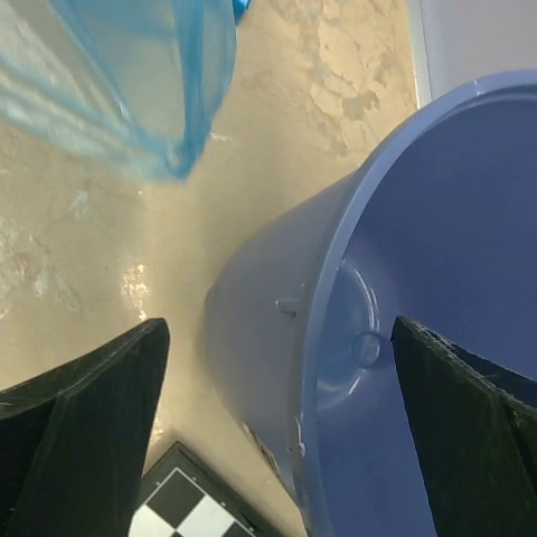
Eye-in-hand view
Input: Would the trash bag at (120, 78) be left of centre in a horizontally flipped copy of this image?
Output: No
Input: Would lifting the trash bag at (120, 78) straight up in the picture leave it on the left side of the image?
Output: Yes
